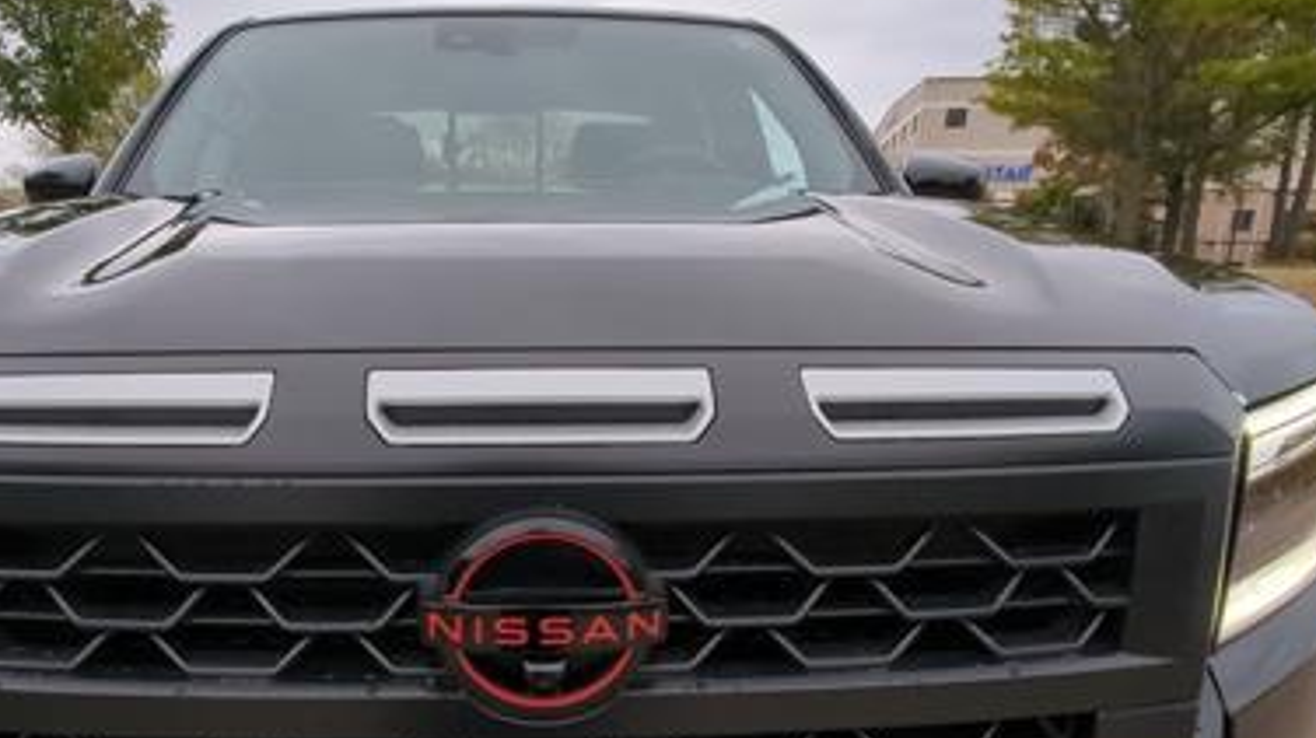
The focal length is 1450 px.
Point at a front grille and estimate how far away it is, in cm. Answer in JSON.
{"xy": [390, 575], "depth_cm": 145.1}
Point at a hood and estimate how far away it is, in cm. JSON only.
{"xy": [554, 295], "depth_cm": 152.4}
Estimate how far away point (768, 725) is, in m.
1.489
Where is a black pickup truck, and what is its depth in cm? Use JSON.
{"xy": [498, 627], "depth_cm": 142.1}
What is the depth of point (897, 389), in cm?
145.4
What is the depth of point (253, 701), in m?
1.459
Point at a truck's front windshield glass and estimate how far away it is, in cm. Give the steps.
Location: (498, 120)
Edges: (162, 120), (841, 127)
Size in the image = √((841 − 162)² + (127 − 120)²) = 679 px
True size ≈ 133.6 cm
Depth = focal length × true size ÷ size in the image = 1450 × 133.6 ÷ 679 = 285.3 cm
